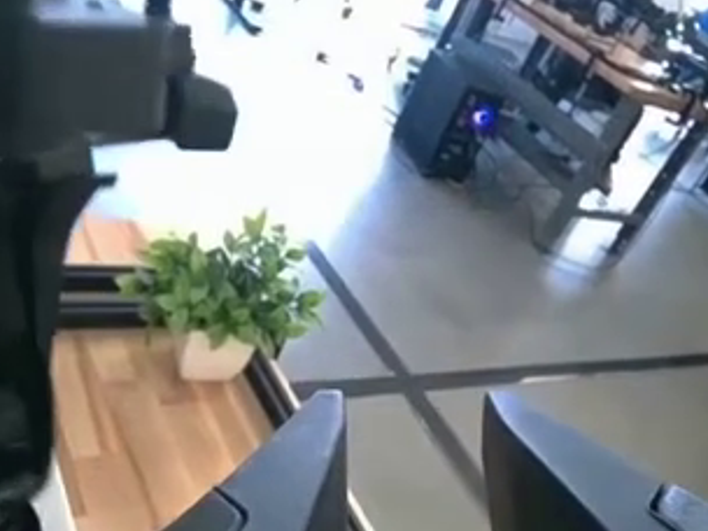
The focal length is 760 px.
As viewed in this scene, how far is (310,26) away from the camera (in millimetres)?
5015

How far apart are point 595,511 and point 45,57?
193 millimetres

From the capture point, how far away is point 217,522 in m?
0.067

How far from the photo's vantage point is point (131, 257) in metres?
0.822

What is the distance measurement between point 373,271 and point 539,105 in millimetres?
1320

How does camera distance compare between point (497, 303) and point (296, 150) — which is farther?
point (296, 150)

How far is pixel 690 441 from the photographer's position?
267.1cm

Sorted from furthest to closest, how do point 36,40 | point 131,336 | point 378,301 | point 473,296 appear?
point 473,296
point 378,301
point 131,336
point 36,40

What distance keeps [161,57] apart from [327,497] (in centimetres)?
18.4

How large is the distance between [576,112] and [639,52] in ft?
1.397

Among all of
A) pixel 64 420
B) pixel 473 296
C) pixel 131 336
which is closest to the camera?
pixel 64 420

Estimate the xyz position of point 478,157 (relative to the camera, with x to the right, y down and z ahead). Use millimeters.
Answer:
(666, -575, 4082)

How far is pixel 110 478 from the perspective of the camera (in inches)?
22.97

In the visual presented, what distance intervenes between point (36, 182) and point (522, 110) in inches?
140.86

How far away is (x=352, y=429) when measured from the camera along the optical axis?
6.761 ft

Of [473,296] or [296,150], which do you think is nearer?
[473,296]

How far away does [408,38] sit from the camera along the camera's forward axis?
4.867 m

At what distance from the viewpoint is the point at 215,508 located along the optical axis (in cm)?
6.9

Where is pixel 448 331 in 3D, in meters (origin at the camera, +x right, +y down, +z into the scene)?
(0.336, 0.238, 2.697)

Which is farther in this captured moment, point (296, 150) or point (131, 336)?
point (296, 150)

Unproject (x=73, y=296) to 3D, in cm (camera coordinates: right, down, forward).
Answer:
(-26.6, 3.0, 72.1)

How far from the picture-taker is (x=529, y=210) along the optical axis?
3.954m

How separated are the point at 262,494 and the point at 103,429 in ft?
1.947
